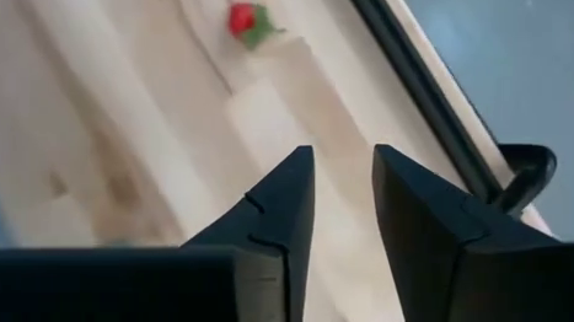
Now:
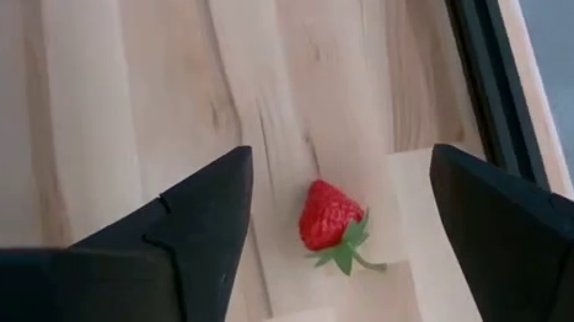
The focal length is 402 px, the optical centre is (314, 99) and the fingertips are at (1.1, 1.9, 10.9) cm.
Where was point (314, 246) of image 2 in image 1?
[238, 32]
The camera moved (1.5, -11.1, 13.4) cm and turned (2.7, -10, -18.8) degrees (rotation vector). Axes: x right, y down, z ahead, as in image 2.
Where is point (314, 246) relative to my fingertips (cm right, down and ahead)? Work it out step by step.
Same point in image 1: (238, 32)
Lens distortion: small
Corrected for the turn = (238, 32) rotated by (-2.7, 10, 18.8) degrees = (330, 43)
Parallax in y = 43 - 246 = -203 px
Pixels from centre = 43 - 99 = -56 px
Depth = (focal length * move down - pixels from centre * move ahead) / parallax = (402 * (-11.1) - (-56) * 13.4) / (-203) = (-4462.2 - (-750.4)) / (-203) = -3711.8 / (-203) = 18.3 cm
Right of the camera = (x - centre x) * depth / focal length = (314 - 314) * 18.3 / 402 = 0.0 cm
Down from the camera = (y - centre y) * depth / focal length = (246 - 99) * 18.3 / 402 = 6.7 cm
Offset = (right, down, depth) - fingertips = (0.0, 6.7, 18.3) - (1.1, 1.9, 10.9) = (-1.1, 4.8, 7.4) cm
Between the fingers? no
